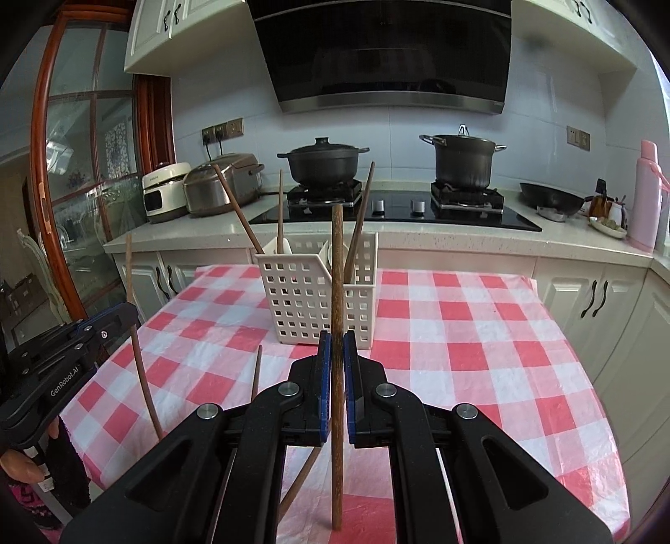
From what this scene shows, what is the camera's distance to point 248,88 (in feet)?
3.04

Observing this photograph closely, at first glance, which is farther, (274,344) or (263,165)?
(263,165)

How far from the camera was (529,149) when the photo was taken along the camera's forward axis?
804mm

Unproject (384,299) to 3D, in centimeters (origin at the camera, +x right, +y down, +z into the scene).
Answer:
(8.9, 4.2, 47.2)

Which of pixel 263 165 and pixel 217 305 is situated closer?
pixel 217 305

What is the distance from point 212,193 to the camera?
81.4 centimetres

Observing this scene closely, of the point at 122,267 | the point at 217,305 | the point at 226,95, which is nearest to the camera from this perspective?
the point at 217,305

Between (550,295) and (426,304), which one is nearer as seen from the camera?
(426,304)

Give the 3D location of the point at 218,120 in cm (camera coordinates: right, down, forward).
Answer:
(-59.3, -78.6, 102.6)

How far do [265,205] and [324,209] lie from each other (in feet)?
0.94

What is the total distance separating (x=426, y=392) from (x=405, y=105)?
0.97m

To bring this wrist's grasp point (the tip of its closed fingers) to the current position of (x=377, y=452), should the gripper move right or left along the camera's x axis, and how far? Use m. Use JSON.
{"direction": "right", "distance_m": 0.040}

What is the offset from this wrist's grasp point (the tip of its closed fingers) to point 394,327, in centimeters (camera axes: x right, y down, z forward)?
(9.1, 4.3, 26.9)

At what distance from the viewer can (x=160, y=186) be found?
2.781ft

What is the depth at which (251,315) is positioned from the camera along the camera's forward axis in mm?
453

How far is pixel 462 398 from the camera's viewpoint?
0.26 metres

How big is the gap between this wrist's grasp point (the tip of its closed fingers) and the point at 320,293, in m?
0.20

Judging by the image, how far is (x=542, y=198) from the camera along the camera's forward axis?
2.317 feet

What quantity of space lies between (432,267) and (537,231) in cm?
31.7

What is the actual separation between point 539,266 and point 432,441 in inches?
25.94

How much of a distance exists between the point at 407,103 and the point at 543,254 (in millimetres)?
726

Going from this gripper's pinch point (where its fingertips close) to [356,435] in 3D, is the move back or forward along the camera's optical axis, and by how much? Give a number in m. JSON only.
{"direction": "back", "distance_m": 0.064}

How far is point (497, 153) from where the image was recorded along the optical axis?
2.836 feet

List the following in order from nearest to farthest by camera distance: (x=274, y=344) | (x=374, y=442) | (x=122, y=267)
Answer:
1. (x=374, y=442)
2. (x=274, y=344)
3. (x=122, y=267)

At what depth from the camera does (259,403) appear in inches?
2.76

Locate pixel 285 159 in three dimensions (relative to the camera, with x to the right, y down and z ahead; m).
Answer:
(-0.230, -0.535, 1.075)

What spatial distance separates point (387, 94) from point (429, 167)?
35.4cm
